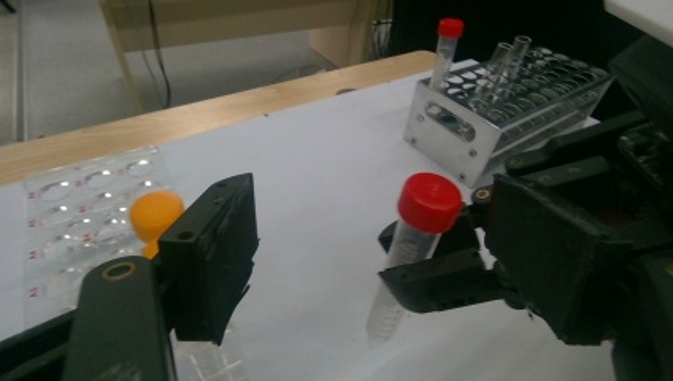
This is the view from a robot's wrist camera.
- how far away is the orange-capped tube @ (x=154, y=218) from the camera in this shot
A. 7.9 cm B. 13.6 cm C. 2.7 cm D. 4.6 cm
- B. 13.6 cm
- Figure out whether the point at (x=389, y=65) or the point at (x=49, y=78) is nearer the camera.
A. the point at (x=389, y=65) B. the point at (x=49, y=78)
- A. the point at (x=389, y=65)
- Give the 3D distance separating the orange-capped tube @ (x=154, y=218) and the point at (x=84, y=76).
A. 217.4 cm B. 128.3 cm C. 75.7 cm D. 44.7 cm
- A. 217.4 cm
- Is the distance from the camera to the point at (x=510, y=116) greater than the distance to the point at (x=596, y=232)?
A. No B. Yes
- B. Yes
- the depth at the point at (x=103, y=64)?
A. 94.5 cm B. 46.4 cm C. 192.5 cm D. 392.1 cm
- C. 192.5 cm
- Along the viewing direction, how far away is the point at (x=84, y=76)?
A. 180.3 cm B. 290.4 cm
- A. 180.3 cm
